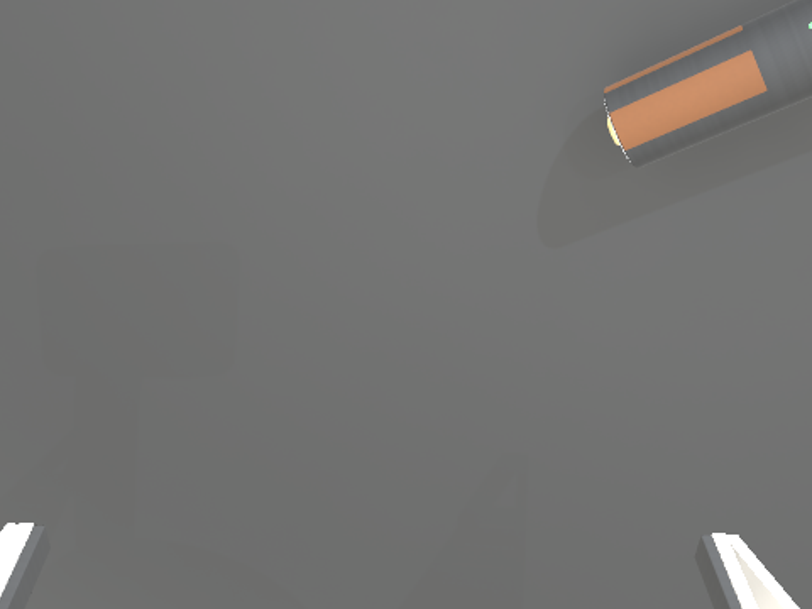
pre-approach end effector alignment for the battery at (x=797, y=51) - 6.0cm right, then 5.4cm up.
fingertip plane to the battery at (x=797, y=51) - 4.1cm.
